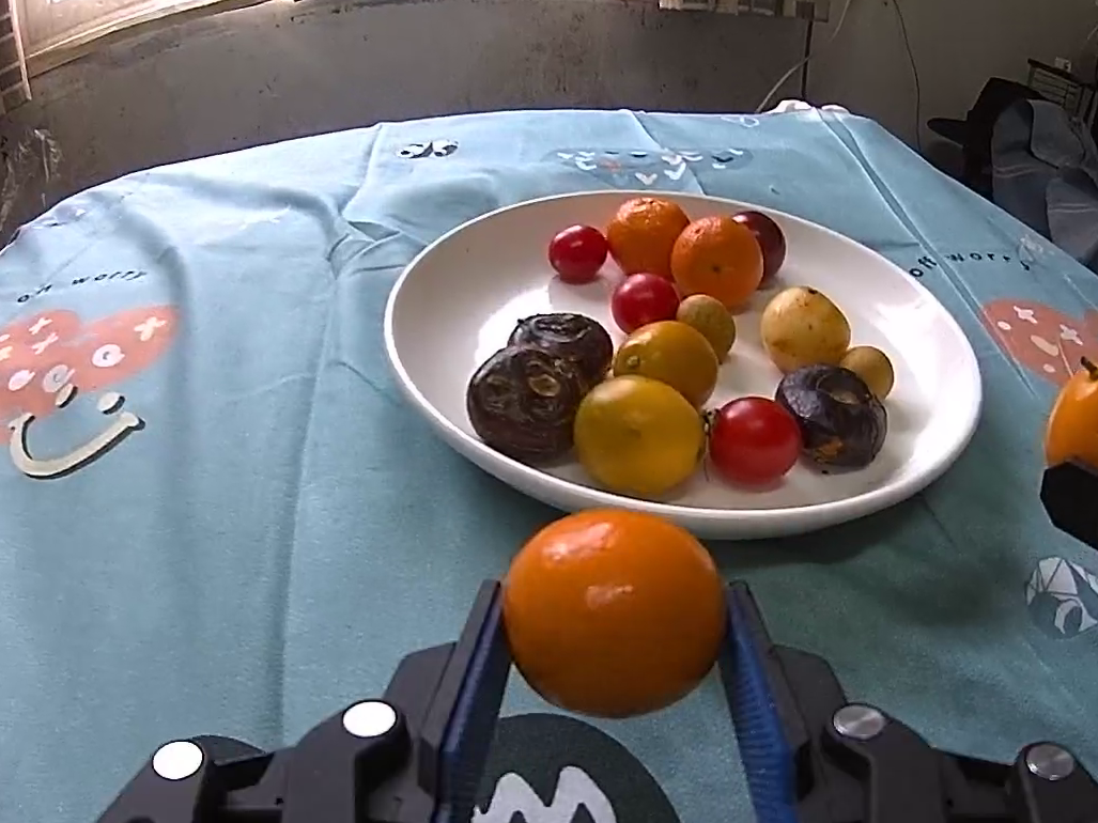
1. With fake shallow focus locked on the nearest part of the scene, which of the dark red fruit at <644, 298> or the small round orange at <614, 602> would look crisper?
the small round orange
2. Does the small round orange at <614, 602> fail to be nearer the camera than the dark red fruit at <644, 298>?
no
